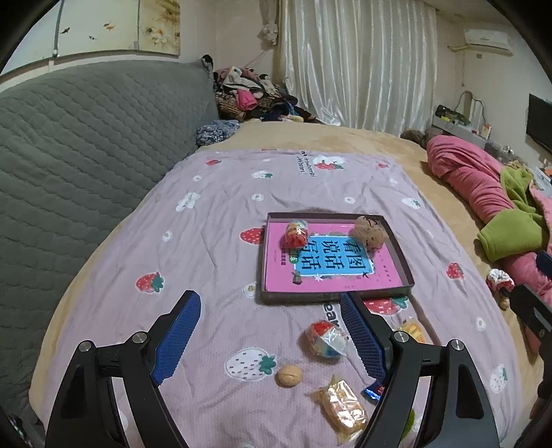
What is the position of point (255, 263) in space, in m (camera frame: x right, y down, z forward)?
(-0.037, 0.058, 0.444)

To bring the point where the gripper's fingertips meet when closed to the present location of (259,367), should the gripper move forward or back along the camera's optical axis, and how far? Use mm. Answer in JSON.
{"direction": "forward", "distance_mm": 145}

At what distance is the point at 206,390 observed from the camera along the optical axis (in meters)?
0.24

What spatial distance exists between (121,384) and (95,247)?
16.61 inches

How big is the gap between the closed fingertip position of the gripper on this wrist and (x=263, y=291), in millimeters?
238

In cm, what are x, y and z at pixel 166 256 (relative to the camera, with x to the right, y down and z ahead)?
(-24.3, 4.7, 44.2)

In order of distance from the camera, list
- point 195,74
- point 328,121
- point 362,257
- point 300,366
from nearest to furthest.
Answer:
point 300,366 < point 362,257 < point 195,74 < point 328,121

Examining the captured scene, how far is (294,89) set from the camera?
2.05 meters

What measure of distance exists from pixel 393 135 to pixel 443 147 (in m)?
0.81

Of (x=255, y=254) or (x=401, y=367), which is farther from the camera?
(x=255, y=254)

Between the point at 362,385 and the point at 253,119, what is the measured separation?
6.143ft

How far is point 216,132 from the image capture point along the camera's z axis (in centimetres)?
113.2

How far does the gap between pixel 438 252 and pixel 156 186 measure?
0.95 metres

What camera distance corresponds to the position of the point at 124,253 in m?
0.43

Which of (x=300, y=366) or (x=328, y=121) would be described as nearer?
(x=300, y=366)

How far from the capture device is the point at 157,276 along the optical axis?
0.40m

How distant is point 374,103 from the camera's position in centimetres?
209.7

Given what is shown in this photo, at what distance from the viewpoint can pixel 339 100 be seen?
6.812ft

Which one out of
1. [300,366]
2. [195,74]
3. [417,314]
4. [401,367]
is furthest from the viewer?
[195,74]

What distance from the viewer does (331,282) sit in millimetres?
403

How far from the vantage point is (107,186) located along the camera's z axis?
1.692ft

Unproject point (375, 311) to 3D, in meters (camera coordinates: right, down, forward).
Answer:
(0.191, 0.140, 0.346)

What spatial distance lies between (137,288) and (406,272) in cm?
56.5

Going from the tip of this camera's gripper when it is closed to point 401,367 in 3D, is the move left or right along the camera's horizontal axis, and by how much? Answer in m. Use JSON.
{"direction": "right", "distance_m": 0.046}

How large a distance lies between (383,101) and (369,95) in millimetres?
217

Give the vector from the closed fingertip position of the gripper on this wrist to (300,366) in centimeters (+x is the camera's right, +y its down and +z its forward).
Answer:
(4.2, 16.2, 14.7)

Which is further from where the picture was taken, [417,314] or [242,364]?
[417,314]
